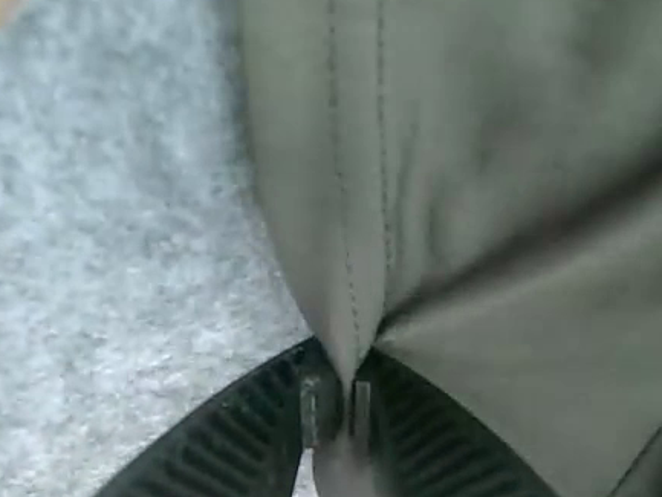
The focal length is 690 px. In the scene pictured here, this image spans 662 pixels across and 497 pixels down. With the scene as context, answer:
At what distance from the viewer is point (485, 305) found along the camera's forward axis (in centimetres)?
11.2

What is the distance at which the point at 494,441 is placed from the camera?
0.100m

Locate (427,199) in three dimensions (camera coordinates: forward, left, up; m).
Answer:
(0.104, -0.015, 0.007)

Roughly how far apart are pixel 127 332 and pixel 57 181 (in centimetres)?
2.9

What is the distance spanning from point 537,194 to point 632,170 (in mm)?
14

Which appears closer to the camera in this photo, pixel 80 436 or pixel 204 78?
pixel 204 78

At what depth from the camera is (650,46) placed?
8.9cm

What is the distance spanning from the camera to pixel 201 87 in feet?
0.323

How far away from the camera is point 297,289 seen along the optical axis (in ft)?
0.373

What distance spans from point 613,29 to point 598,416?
76mm

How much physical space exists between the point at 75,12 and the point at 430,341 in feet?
0.241

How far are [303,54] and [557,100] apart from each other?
3.6cm

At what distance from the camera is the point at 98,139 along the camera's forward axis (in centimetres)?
10.0

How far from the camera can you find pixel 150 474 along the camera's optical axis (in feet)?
0.309

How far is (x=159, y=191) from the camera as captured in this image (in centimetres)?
10.5

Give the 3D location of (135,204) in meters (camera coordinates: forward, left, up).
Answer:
(0.106, 0.029, 0.007)

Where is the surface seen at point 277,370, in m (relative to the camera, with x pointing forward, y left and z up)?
(0.119, 0.009, -0.021)

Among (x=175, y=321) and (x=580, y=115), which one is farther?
(x=175, y=321)

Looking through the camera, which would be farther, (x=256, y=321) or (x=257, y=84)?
(x=256, y=321)

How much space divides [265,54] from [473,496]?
6.4cm

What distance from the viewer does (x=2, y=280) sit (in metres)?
0.107
